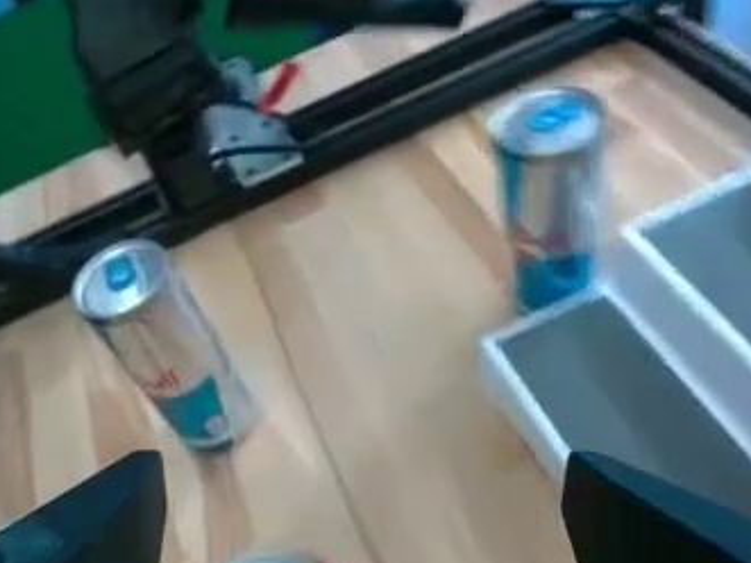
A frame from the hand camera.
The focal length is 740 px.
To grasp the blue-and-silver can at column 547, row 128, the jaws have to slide right.
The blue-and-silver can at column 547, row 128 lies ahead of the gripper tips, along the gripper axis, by 26.8 cm.
